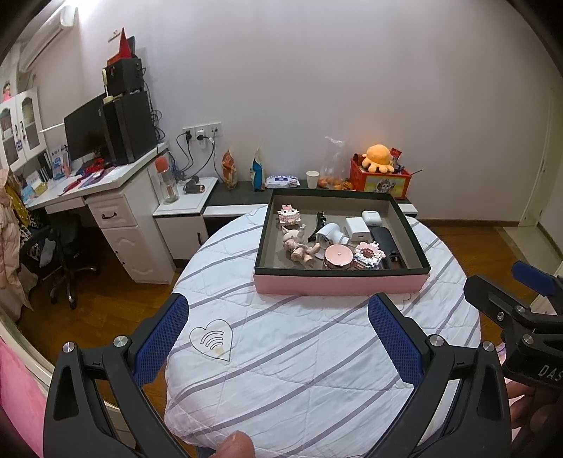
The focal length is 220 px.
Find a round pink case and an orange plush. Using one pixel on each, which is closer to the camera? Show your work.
Round pink case: pixel (339, 257), depth ≈ 31.5 cm
Orange plush: pixel (379, 159), depth ≈ 104.1 cm
Depths: 31.5 < 104.1
Closer to the camera: round pink case
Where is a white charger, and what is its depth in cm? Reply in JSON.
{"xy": [357, 229], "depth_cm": 40.8}
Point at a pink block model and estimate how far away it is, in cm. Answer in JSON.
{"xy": [368, 256], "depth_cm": 36.2}
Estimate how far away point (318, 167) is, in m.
1.283
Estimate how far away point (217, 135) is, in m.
1.167
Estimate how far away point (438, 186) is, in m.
1.306
